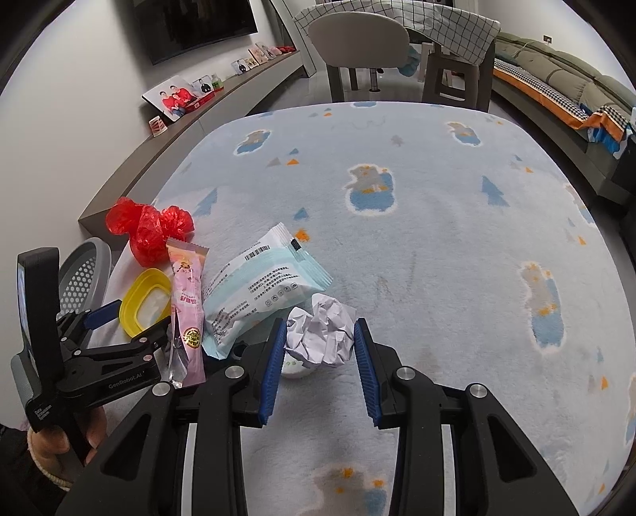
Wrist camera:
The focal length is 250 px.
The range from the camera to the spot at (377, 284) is 18.7 centimeters.
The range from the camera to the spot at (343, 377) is 15.3 centimeters.
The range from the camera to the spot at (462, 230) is 20.1 centimeters.
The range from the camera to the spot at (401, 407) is 6.3 centimeters.
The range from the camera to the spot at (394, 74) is 205.7 centimeters.
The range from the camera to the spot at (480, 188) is 22.8 centimeters.
